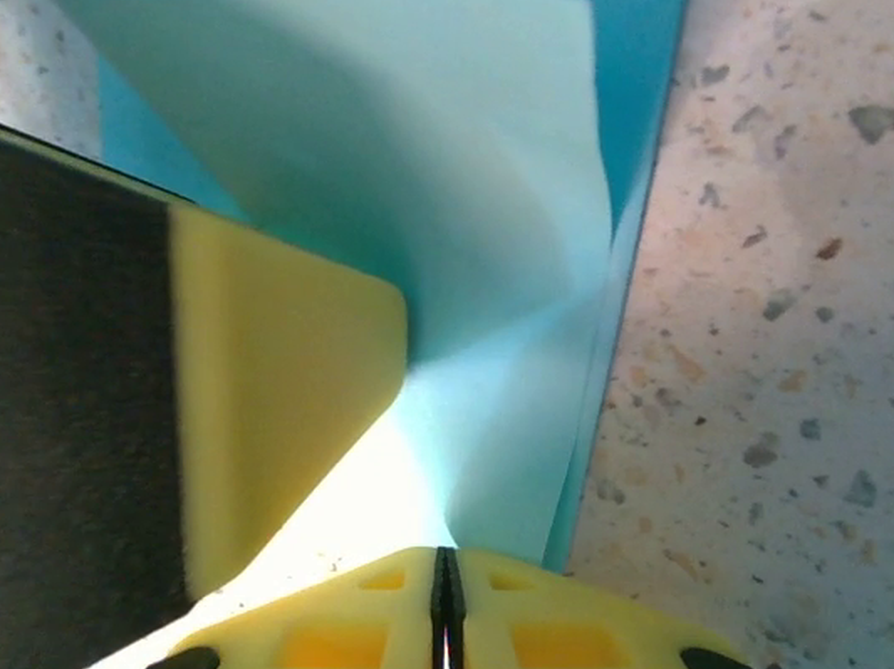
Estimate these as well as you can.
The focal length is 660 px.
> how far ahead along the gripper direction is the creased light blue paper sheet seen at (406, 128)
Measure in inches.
0.7 inches.
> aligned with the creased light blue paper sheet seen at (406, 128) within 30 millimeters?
No.
